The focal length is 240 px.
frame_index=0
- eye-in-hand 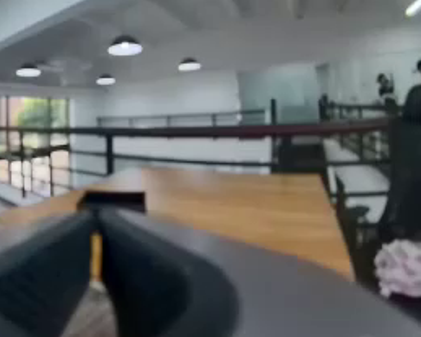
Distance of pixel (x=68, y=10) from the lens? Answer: 1.69 metres or so.
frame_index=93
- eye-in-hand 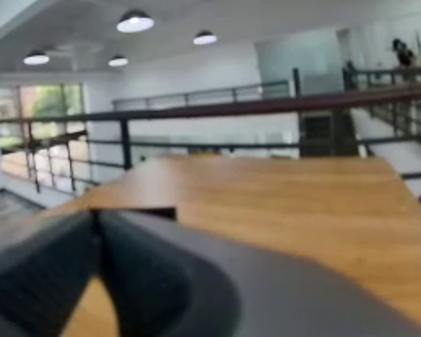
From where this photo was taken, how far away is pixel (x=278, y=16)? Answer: Roughly 6.06 metres.
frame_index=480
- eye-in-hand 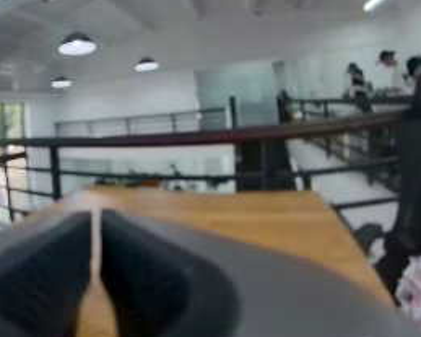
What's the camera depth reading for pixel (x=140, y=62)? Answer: That's 5.69 metres.
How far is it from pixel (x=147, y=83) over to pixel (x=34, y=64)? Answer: Straight line: 3.31 metres.
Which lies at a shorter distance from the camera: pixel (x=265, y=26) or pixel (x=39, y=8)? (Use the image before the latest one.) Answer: Pixel (x=39, y=8) is nearer.
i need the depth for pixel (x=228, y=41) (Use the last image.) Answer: 6.47 metres from the camera.
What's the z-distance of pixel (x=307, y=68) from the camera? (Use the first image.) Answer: Its depth is about 7.21 metres.
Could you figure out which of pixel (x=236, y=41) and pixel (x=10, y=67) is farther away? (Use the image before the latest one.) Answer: Pixel (x=236, y=41) is farther.
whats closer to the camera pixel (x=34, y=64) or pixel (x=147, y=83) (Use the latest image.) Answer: Pixel (x=34, y=64), I think.
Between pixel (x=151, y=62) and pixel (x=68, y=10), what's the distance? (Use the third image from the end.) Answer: Just about 5.82 metres.
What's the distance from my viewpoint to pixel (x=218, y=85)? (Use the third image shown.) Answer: That's 7.23 metres.
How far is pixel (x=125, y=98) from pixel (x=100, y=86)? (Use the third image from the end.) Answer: Around 1.01 metres, point to point.
